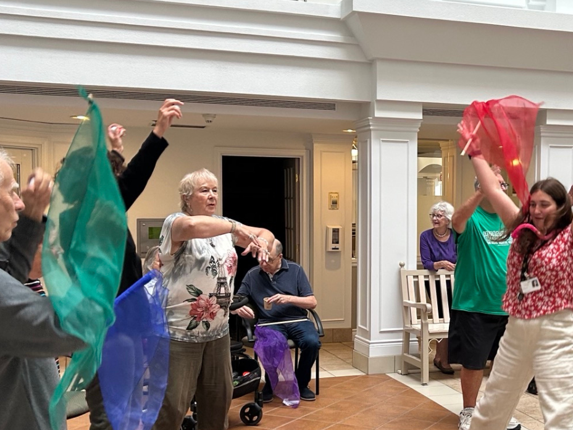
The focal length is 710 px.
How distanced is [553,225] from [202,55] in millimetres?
3553

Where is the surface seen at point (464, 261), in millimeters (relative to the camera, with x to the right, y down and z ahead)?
(1135, 296, 4446)

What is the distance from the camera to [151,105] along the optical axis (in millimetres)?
5977

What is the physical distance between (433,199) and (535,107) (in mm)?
6948

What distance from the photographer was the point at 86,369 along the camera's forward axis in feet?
6.02

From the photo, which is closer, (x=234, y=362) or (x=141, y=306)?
(x=141, y=306)

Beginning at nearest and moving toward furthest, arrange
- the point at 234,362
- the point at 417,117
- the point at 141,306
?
the point at 141,306, the point at 234,362, the point at 417,117

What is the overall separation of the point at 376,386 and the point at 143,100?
3.01 metres

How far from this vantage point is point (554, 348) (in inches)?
115

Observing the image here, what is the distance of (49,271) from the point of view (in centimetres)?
170

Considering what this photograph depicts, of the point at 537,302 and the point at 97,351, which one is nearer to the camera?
the point at 97,351

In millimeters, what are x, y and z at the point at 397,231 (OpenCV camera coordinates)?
(992, 146, 6249)

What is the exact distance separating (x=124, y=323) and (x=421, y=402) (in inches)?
139

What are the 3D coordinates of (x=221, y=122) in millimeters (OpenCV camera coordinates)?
(-650, -938, 7351)

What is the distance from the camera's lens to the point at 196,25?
5754 millimetres

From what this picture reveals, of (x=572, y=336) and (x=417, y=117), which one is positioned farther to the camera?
(x=417, y=117)

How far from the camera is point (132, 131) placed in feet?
25.6

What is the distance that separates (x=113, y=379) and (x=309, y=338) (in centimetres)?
340

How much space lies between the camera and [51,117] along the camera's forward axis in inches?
270

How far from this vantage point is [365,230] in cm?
632

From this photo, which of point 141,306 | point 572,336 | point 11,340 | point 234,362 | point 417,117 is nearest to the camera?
point 11,340

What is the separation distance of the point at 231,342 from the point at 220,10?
263 centimetres

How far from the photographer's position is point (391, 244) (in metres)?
6.24
